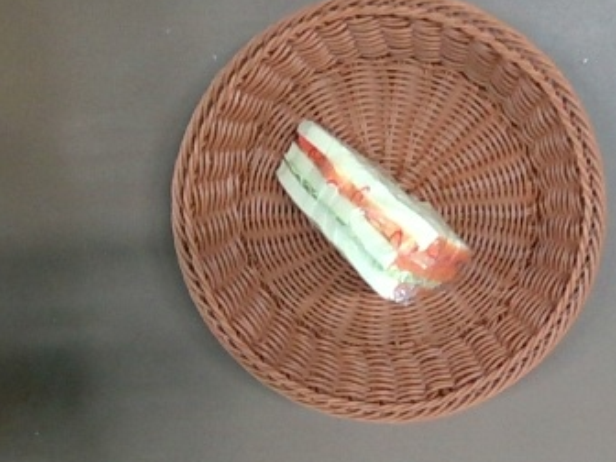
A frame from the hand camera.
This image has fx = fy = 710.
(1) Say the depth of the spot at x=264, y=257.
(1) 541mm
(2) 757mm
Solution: 1
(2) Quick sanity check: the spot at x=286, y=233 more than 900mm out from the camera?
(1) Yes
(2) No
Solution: 2
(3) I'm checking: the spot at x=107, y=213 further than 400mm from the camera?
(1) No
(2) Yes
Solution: 2
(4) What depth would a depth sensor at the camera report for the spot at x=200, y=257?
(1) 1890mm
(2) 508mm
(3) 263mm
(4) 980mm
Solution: 2
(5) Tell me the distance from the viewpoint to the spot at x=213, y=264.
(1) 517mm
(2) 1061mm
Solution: 1
